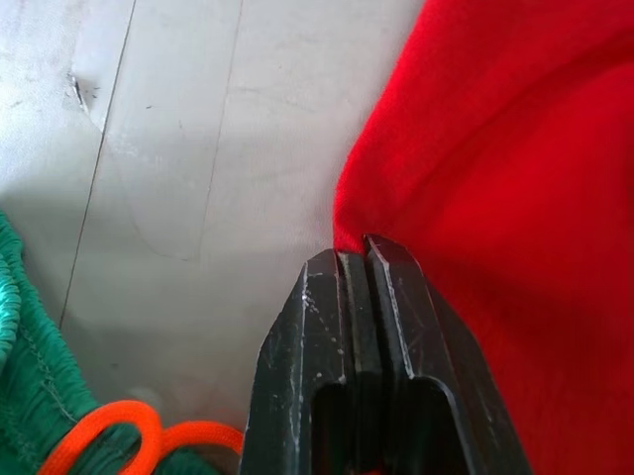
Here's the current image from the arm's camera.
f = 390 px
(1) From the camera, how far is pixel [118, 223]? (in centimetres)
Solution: 10.5 centimetres
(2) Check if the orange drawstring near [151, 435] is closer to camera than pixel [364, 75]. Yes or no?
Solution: yes
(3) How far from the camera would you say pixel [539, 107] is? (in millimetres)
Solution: 101 millimetres
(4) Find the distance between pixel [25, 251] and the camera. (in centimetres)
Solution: 10.4 centimetres
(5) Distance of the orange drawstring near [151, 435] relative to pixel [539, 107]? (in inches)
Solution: 4.7 inches
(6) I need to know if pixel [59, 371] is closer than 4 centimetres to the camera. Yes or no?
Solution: no
